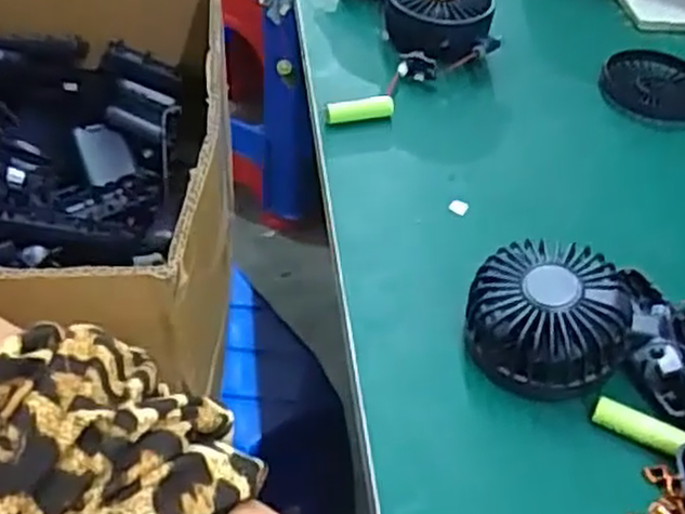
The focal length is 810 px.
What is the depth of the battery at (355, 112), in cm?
59.3
